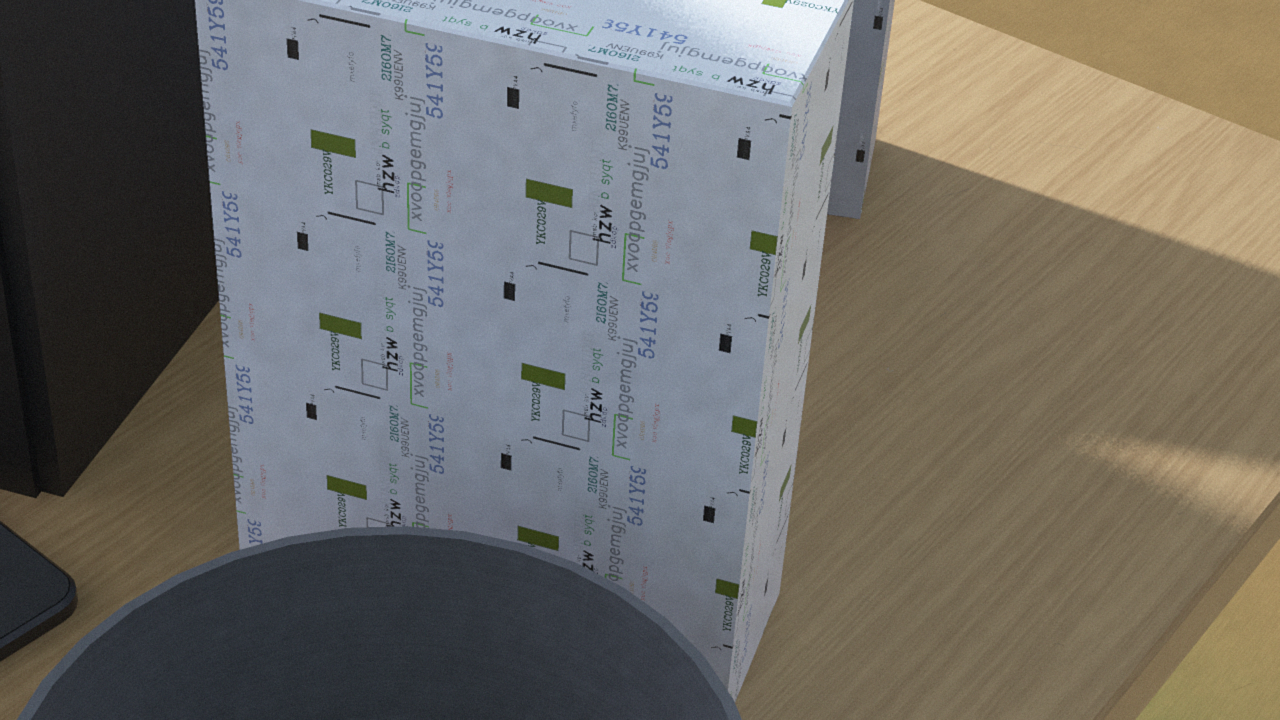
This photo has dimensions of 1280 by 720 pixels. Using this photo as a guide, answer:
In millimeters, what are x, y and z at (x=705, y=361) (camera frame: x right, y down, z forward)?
(16, 0, 561)

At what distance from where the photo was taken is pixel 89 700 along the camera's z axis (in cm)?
53.1

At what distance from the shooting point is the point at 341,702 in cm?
59.1

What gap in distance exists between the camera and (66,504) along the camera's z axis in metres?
0.700

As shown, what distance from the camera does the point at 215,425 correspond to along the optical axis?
2.407ft

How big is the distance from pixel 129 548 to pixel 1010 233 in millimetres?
353

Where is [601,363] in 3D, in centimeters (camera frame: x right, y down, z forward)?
(-1.0, 0.1, 57.3)

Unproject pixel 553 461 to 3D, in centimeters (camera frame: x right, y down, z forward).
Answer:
(-2.3, 2.7, 59.8)

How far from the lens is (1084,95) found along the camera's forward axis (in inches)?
36.50

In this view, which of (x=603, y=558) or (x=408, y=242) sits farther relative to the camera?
(x=603, y=558)

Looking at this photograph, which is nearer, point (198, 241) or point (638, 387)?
point (638, 387)

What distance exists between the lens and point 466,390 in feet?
1.946

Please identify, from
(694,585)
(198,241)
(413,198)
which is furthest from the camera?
(198,241)

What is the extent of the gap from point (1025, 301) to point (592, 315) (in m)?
0.290

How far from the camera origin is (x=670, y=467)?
0.586 m

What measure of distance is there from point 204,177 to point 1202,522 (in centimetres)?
34.9

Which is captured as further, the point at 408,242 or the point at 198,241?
the point at 198,241

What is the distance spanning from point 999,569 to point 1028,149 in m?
0.248

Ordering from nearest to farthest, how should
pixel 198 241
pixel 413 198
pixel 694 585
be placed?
pixel 413 198 → pixel 694 585 → pixel 198 241

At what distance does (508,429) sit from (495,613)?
53 mm

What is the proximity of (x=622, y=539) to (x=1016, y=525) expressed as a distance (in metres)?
0.166

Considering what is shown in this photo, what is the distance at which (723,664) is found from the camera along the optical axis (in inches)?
24.53

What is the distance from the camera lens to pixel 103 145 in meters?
0.675
